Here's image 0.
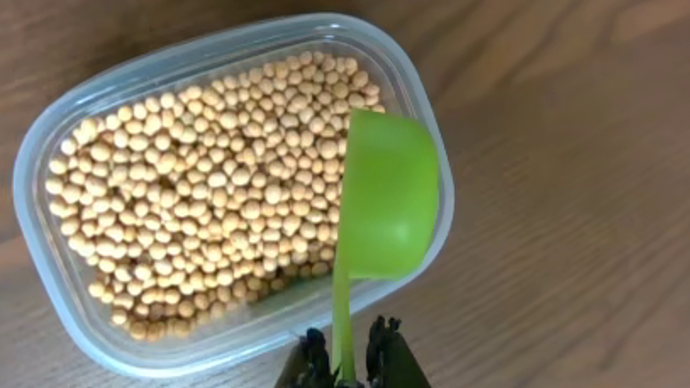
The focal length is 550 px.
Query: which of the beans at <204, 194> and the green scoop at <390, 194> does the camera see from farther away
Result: the beans
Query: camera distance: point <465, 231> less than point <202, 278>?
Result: nope
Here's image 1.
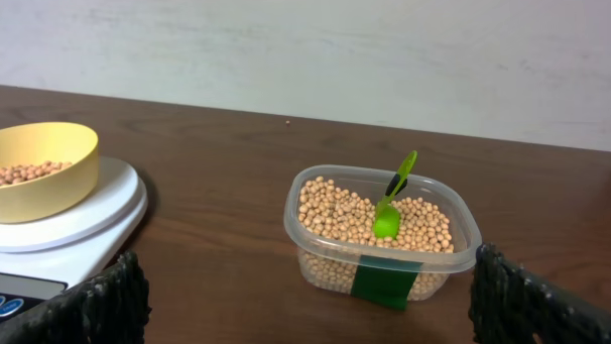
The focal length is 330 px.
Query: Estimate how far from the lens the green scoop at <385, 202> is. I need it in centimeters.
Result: around 27.7 centimetres
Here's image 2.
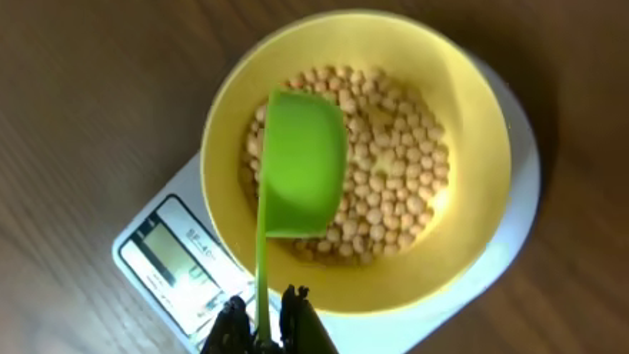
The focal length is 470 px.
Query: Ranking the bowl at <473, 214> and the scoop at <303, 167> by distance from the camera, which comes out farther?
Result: the bowl
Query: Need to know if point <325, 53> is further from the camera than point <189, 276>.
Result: nope
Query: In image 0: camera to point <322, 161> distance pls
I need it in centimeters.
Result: around 23.7 centimetres
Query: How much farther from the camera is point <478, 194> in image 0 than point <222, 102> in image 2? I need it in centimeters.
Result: 12.2 centimetres
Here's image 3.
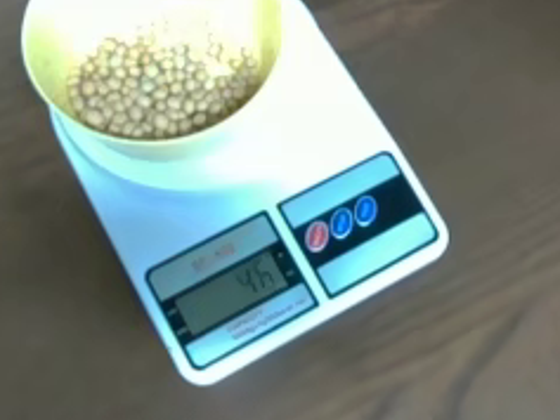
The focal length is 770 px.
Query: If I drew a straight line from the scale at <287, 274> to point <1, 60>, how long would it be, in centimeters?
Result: around 20.7 centimetres
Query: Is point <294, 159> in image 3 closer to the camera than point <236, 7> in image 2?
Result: nope
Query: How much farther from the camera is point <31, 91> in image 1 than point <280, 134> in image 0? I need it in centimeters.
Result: 40.3 centimetres
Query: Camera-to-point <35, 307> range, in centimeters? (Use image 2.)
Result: around 28.4 centimetres
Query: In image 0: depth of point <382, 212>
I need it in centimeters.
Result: around 12.0 centimetres
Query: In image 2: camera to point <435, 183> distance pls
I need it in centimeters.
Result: around 21.9 centimetres
